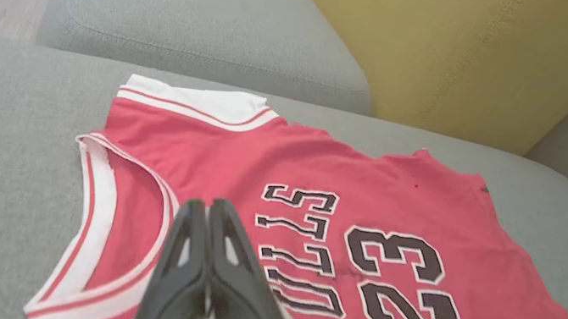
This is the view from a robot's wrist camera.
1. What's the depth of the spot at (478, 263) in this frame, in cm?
The spot at (478, 263) sits about 38.7 cm away.
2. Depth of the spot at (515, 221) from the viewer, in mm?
Roughly 504 mm.
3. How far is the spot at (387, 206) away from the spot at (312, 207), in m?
Estimated: 0.078 m.
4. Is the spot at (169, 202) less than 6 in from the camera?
No.
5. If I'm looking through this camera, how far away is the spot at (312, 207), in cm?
It's 35.6 cm away.
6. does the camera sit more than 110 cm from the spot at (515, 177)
No.
